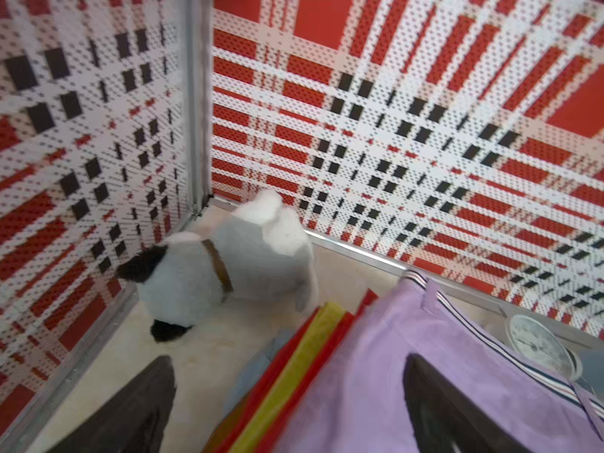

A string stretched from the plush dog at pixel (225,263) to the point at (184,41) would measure 29.6 centimetres.
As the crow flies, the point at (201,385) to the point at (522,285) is 65.6 centimetres.
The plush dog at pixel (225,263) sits 33.4 centimetres from the camera.
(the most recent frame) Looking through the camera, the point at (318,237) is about 56.0 centimetres away.
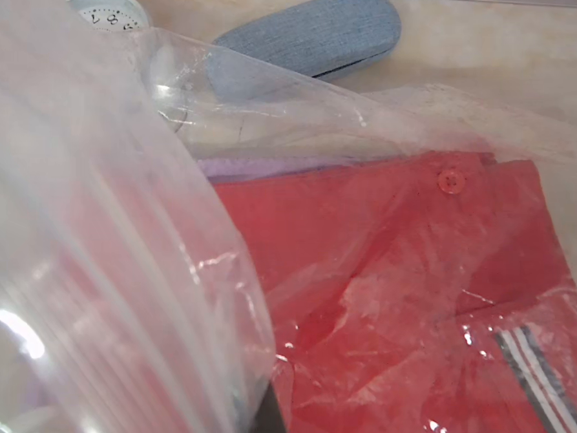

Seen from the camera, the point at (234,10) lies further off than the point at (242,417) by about 33.1 centimetres.
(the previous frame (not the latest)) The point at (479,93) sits 35.8 centimetres from the camera.
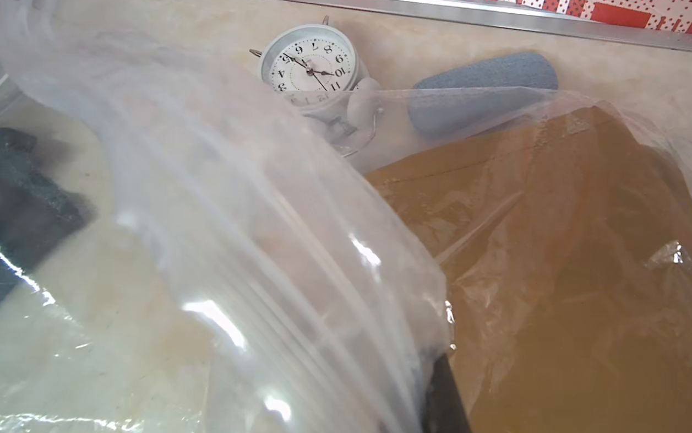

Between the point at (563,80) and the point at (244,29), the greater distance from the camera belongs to the point at (244,29).
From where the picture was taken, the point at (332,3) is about 49.4 centimetres away.
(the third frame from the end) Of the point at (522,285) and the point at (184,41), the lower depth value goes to the point at (184,41).
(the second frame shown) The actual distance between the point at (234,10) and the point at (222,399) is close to 40.3 centimetres.
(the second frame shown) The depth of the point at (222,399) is 8.7 centimetres.
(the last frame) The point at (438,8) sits 45.9 centimetres from the camera.
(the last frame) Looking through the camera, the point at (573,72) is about 38.5 centimetres away.
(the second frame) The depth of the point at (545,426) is 23.6 centimetres.
